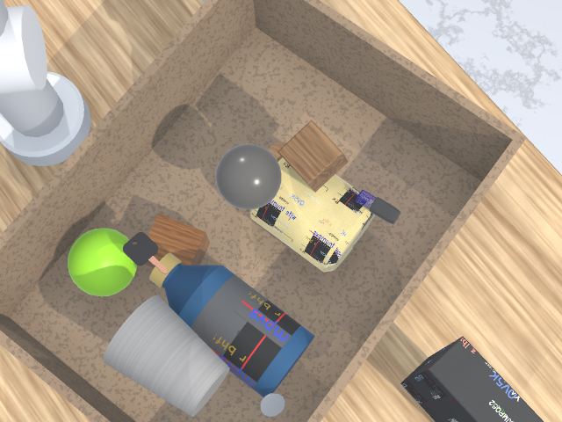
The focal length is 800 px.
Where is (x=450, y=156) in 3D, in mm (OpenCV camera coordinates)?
(168, -53, 792)

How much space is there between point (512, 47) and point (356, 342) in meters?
0.952

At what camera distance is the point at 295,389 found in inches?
29.20

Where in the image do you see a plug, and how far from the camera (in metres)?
(378, 207), 0.699 metres

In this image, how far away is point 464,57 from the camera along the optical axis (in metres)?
1.513

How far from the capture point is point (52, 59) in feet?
2.759

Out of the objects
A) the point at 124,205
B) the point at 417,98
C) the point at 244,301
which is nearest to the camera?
the point at 244,301

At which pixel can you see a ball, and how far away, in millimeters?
(248,177), 663 millimeters

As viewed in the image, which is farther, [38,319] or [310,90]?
[310,90]

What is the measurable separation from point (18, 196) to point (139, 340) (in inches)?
9.94

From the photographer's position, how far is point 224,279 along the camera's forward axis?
0.689 metres

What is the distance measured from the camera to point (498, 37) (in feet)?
4.996

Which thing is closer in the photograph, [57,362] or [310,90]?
[57,362]

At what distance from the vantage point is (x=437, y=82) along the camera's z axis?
696 millimetres

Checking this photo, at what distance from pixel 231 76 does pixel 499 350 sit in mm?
379

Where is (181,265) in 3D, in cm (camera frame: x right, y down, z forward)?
(-8.9, 4.8, 71.3)

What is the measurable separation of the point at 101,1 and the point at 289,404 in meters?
0.465

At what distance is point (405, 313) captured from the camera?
0.762m

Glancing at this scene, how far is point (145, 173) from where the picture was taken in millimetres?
802
